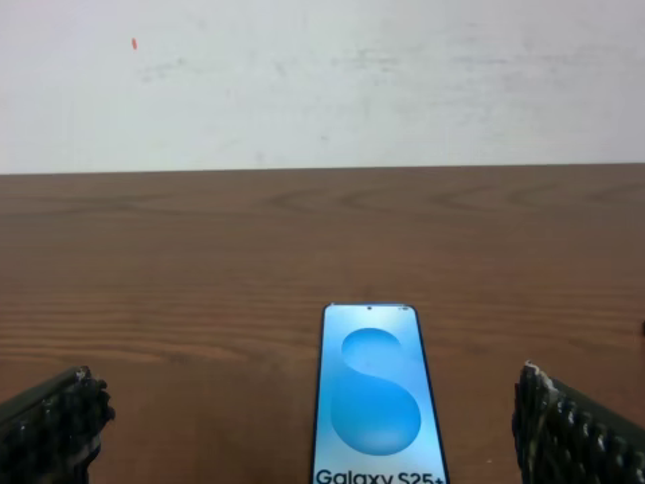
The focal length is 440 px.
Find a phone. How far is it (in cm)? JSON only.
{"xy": [378, 437], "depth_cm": 25.4}
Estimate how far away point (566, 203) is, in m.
0.516
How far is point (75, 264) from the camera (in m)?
0.424
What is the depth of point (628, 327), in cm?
33.9
